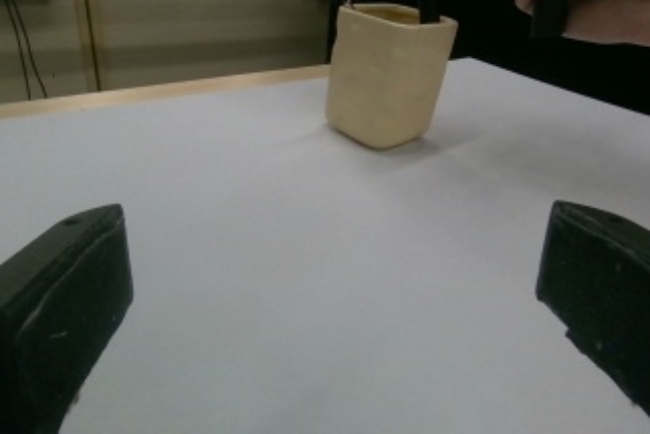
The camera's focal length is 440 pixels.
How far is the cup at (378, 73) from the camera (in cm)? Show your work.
True size: about 9.6 cm
Edge pixels: (331, 61), (438, 90)
Apparent size = sqrt((438 - 331)^2 + (90 - 61)^2) = 111 px
Distance from the camera = focal length * true size / apparent size = 440 * 9.6 / 111 = 38.1 cm
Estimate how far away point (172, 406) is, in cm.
17.5
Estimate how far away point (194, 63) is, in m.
1.627
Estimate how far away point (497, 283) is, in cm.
25.6
